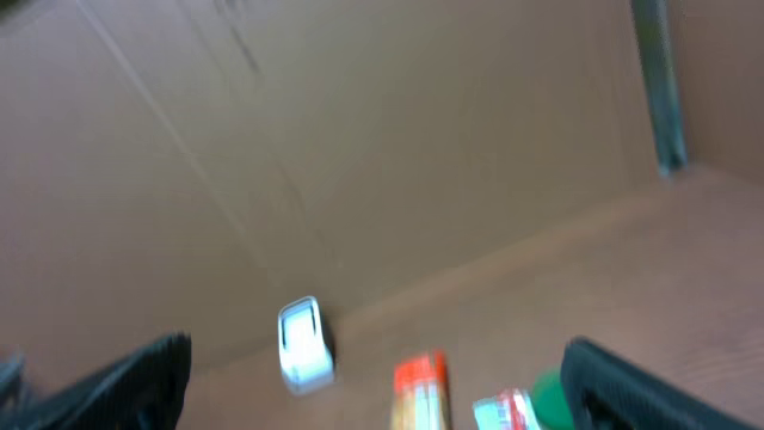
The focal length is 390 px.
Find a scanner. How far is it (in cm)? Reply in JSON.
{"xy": [303, 344], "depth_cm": 70.7}
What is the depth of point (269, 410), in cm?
69.2
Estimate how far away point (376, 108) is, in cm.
68.5
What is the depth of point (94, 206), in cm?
74.3
